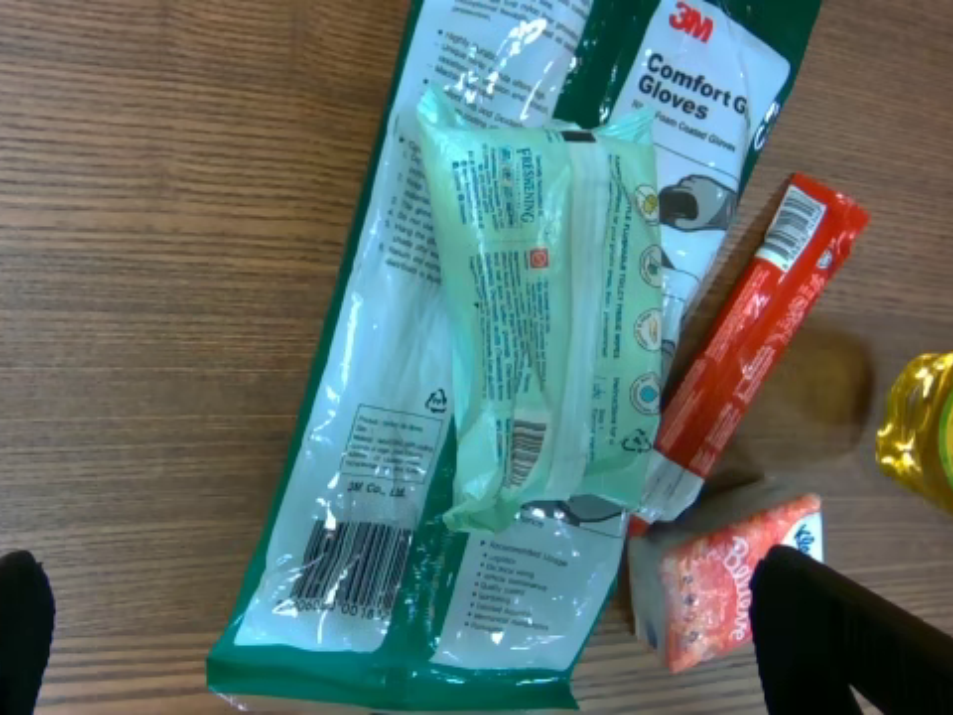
If we want the gripper closer to the pale green wipes packet, do we nudge it right or left?
[1] right [2] left
Answer: [1] right
Does the pale green wipes packet need to move down or up in the image so that it reaches the black striped barcode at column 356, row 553?
[1] up [2] down
Answer: [2] down
Is moving the gripper left a move toward the black striped barcode?
[1] No [2] Yes
Answer: [2] Yes
